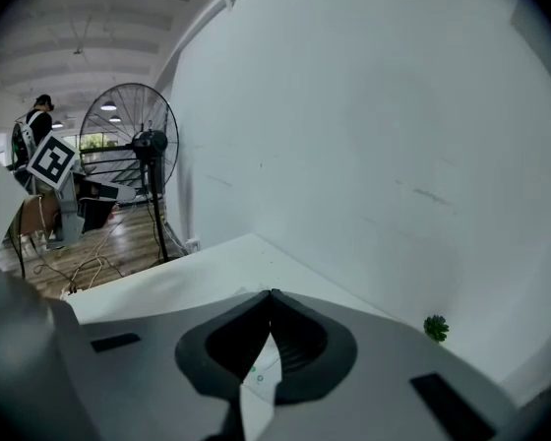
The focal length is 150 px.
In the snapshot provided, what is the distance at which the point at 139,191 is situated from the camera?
2003 millimetres

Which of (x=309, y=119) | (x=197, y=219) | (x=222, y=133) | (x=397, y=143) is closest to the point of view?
(x=397, y=143)

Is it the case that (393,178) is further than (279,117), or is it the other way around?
(279,117)

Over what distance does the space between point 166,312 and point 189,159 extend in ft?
3.052

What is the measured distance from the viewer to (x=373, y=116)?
0.809ft

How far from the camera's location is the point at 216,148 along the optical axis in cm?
62.9

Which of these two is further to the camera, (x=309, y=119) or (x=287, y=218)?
(x=287, y=218)

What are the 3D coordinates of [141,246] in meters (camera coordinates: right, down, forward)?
(-1.441, 0.288, 1.264)

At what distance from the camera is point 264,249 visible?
0.480 metres

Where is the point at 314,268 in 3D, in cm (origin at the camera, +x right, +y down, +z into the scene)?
(11.4, 14.0, 41.8)

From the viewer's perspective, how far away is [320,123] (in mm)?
326

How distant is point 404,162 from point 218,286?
483 millimetres

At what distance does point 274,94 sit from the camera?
386 mm

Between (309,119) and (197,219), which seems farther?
(197,219)

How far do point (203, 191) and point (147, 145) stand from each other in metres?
0.413

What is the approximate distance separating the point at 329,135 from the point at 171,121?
144.5 centimetres

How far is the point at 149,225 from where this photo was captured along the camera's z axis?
1.587m

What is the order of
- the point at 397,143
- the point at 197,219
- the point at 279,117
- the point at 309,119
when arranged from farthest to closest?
1. the point at 197,219
2. the point at 279,117
3. the point at 309,119
4. the point at 397,143

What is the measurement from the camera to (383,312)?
299 millimetres

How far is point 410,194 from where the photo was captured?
237 millimetres

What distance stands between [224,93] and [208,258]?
70.0 centimetres

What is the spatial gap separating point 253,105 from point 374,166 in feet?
1.468

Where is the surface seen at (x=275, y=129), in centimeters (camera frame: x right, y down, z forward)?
(0.2, -27.8, 41.1)
